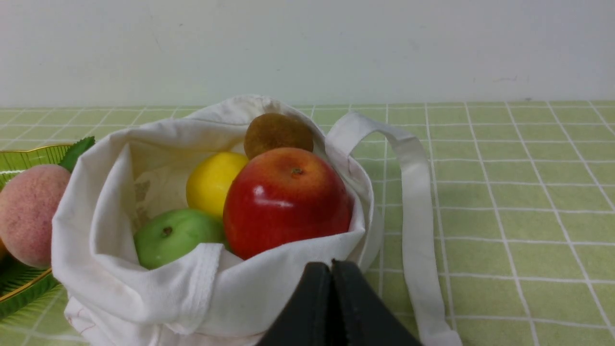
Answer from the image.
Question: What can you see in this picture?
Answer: There is a white cloth bag with red, yellow, green and brown fruit in it, a green basket holding a pinkish fruit, a tiled surface and a black gripper.

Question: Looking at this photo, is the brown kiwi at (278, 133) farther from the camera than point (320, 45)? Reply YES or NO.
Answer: NO

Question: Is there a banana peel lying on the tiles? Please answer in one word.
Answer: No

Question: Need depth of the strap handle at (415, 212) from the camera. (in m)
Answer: 0.357 meters

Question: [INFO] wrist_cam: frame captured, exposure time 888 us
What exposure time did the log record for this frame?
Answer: The log recorded an exposure time of 888 us.

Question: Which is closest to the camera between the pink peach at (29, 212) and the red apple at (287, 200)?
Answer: the red apple

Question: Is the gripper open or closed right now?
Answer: The gripper looks closed, with its dark fingertips close together.

